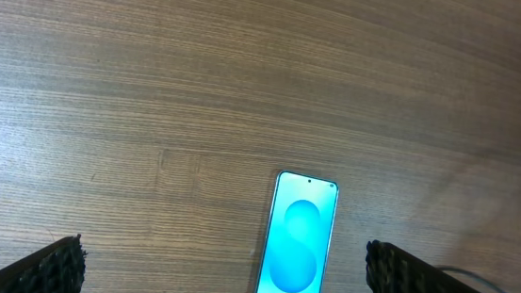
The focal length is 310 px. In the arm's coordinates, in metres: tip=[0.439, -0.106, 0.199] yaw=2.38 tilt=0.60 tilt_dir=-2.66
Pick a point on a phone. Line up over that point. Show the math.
Phone: at (304, 197)
Spot straight below the gripper: (183, 204)
Error right in the image ~ 0.125 m
Error up in the image ~ 0.007 m
Image right, in the arm's axes = (cos(yaw), sin(yaw)) = (cos(2.38), sin(2.38)) = (-0.724, 0.690)
Image up, in the arm's axes = (-sin(yaw), cos(yaw)) = (-0.690, -0.724)
Move = error right * image right + error up * image up = 0.125 * (-0.724, 0.690) + 0.007 * (-0.690, -0.724) = (-0.095, 0.081) m
Goal = tip + move = (0.439, -0.106) + (-0.095, 0.081) = (0.344, -0.025) m
Distance to move = sqrt((-0.095)**2 + 0.081**2) = 0.125 m
Lined up already (within 0.02 m)? 0.125 >= 0.02, so no
